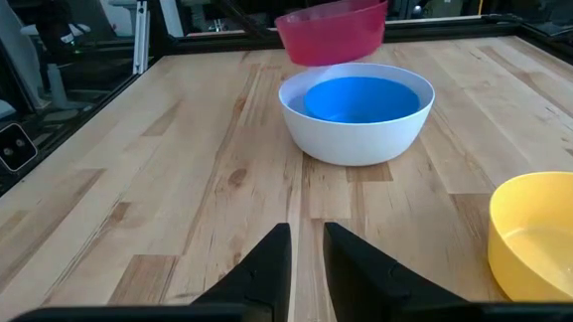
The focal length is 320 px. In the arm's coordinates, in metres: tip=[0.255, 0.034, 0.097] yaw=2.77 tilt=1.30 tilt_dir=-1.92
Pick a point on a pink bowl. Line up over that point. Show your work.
Pink bowl: pixel (332, 33)
Going straight down, the gripper lands: below the image
Gap right in the image ≈ 0.043 m
Gap up in the image ≈ 0.245 m
Image right, in the arm's axes = (cos(yaw), sin(yaw)) = (cos(2.77), sin(2.77)) = (-0.932, 0.363)
Image up, in the arm's axes = (-sin(yaw), cos(yaw)) = (-0.363, -0.932)
Move = gap right × image right + gap up × image up = 0.043 × (-0.932, 0.363) + 0.245 × (-0.363, -0.932) = (-0.129, -0.213) m
Target = tip + move = (0.255, 0.034) + (-0.129, -0.213) = (0.126, -0.179) m
Length of the move = √((-0.129)² + (-0.213)²) = 0.249 m
Lined up already (within 0.02 m)? 0.249 ≥ 0.02, so no
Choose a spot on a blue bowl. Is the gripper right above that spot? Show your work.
Blue bowl: pixel (348, 99)
Going straight down, the gripper lands: below the image
Gap right in the image ≈ 0.071 m
Gap up in the image ≈ 0.307 m
Image right, in the arm's axes = (cos(yaw), sin(yaw)) = (cos(2.77), sin(2.77)) = (-0.932, 0.363)
Image up, in the arm's axes = (-sin(yaw), cos(yaw)) = (-0.363, -0.932)
Move = gap right × image right + gap up × image up = 0.071 × (-0.932, 0.363) + 0.307 × (-0.363, -0.932) = (-0.178, -0.260) m
Target = tip + move = (0.255, 0.034) + (-0.178, -0.260) = (0.077, -0.226) m
Length of the move = √((-0.178)² + (-0.260)²) = 0.315 m
Lined up (within 0.02 m)? 0.315 ≥ 0.02, so no
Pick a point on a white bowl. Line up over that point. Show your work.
White bowl: pixel (355, 144)
Going straight down, the gripper lands: below the image
Gap right in the image ≈ 0.057 m
Gap up in the image ≈ 0.186 m
Image right, in the arm's axes = (cos(yaw), sin(yaw)) = (cos(2.77), sin(2.77)) = (-0.932, 0.363)
Image up, in the arm's axes = (-sin(yaw), cos(yaw)) = (-0.363, -0.932)
Move = gap right × image right + gap up × image up = 0.057 × (-0.932, 0.363) + 0.186 × (-0.363, -0.932) = (-0.121, -0.153) m
Target = tip + move = (0.255, 0.034) + (-0.121, -0.153) = (0.134, -0.119) m
Length of the move = √((-0.121)² + (-0.153)²) = 0.195 m
Lined up already (within 0.02 m)? 0.195 ≥ 0.02, so no
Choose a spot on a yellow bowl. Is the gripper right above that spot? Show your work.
Yellow bowl: pixel (539, 237)
Going straight down, the gripper lands: below the image
Gap right in the image ≈ 0.181 m
Gap up in the image ≈ 0.093 m
Image right, in the arm's axes = (cos(yaw), sin(yaw)) = (cos(2.77), sin(2.77)) = (-0.932, 0.363)
Image up, in the arm's axes = (-sin(yaw), cos(yaw)) = (-0.363, -0.932)
Move = gap right × image right + gap up × image up = 0.181 × (-0.932, 0.363) + 0.093 × (-0.363, -0.932) = (-0.202, -0.021) m
Target = tip + move = (0.255, 0.034) + (-0.202, -0.021) = (0.053, 0.013) m
Length of the move = √((-0.202)² + (-0.021)²) = 0.203 m
Lined up (within 0.02 m)? 0.203 ≥ 0.02, so no
